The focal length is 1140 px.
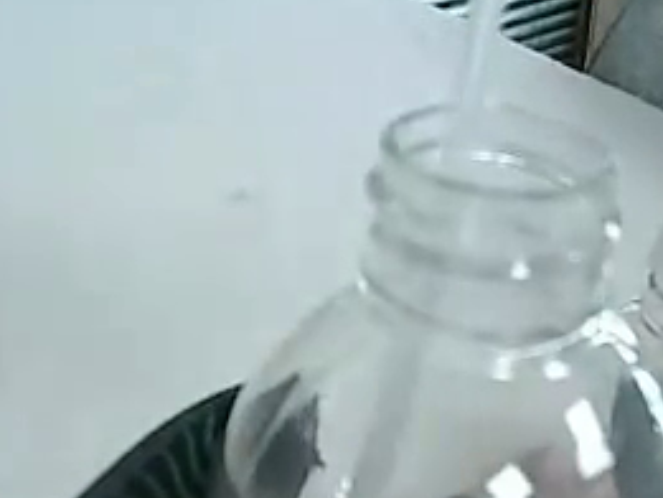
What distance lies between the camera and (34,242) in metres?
0.42

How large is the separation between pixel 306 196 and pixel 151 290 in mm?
86

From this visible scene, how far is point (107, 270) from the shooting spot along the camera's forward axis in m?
0.41

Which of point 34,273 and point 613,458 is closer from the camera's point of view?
point 613,458

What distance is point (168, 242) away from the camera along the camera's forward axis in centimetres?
42.9

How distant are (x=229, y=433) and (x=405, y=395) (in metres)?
0.02

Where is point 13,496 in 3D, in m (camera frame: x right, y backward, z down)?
(-0.083, -0.322, 0.066)

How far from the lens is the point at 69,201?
0.44m

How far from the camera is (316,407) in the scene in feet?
0.34

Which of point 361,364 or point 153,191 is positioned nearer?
point 361,364

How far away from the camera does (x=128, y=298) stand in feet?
1.32

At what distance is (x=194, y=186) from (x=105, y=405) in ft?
0.42

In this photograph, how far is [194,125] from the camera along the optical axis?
1.635 ft

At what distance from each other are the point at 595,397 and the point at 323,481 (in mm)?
25

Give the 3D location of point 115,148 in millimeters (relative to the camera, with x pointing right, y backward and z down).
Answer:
(-86, -478, -41)

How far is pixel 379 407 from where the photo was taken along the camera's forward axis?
0.326ft

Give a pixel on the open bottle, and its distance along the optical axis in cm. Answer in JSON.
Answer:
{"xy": [455, 476], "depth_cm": 9.7}
